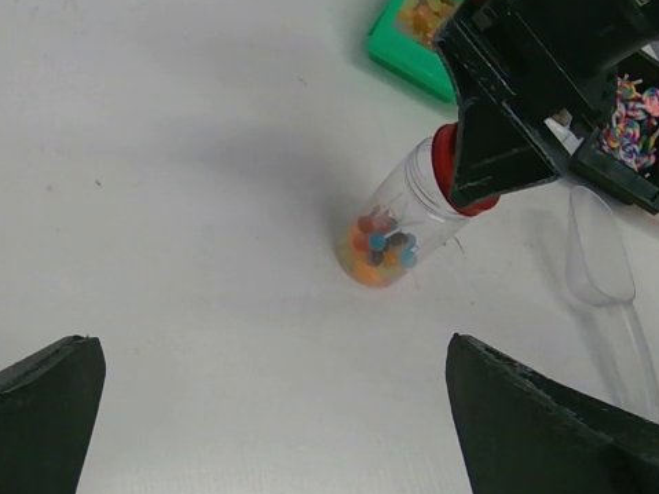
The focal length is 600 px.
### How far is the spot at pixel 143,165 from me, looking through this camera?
roughly 46.3 centimetres

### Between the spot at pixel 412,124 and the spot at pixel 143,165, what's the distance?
roughly 28.6 centimetres

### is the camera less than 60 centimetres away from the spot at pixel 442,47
yes

